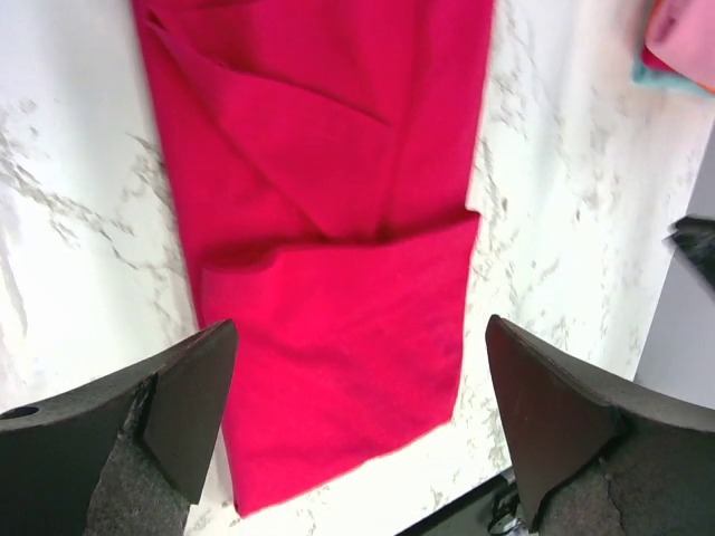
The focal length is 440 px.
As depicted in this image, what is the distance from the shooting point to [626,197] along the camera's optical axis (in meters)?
0.529

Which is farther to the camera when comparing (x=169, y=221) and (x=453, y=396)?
(x=453, y=396)

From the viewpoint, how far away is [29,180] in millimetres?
215

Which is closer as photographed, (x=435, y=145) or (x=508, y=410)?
(x=508, y=410)

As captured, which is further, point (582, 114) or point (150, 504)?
point (582, 114)

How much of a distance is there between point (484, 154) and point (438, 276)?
0.112 m

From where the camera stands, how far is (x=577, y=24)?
15.07 inches

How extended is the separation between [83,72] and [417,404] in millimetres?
347

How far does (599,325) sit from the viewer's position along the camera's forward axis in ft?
1.995

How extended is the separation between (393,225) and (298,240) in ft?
0.251

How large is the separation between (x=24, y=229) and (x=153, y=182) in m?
0.066

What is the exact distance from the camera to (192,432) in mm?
108

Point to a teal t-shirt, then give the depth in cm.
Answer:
(659,80), 46.0 cm

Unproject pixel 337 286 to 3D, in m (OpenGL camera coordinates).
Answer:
(-0.019, -0.012, -0.324)

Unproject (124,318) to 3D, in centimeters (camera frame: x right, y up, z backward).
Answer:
(-14.4, -3.0, -26.2)

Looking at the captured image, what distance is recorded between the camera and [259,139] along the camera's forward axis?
251mm

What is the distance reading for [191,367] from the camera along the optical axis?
10.7 cm

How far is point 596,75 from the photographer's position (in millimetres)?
420
